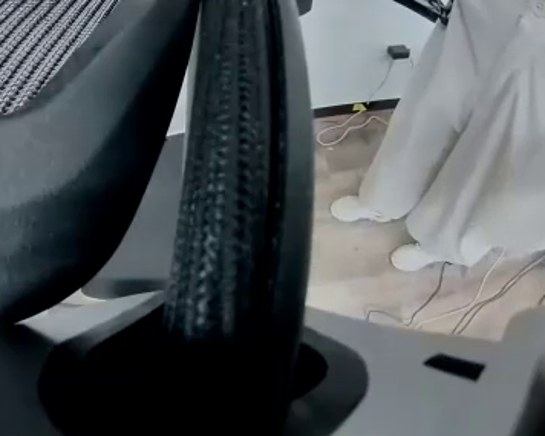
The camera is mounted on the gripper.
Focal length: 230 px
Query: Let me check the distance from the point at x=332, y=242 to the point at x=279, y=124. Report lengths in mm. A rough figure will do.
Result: approx. 924 millimeters
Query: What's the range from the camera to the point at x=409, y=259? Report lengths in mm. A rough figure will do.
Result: approx. 896 millimeters
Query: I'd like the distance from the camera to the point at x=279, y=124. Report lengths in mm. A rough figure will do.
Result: approx. 65 millimeters
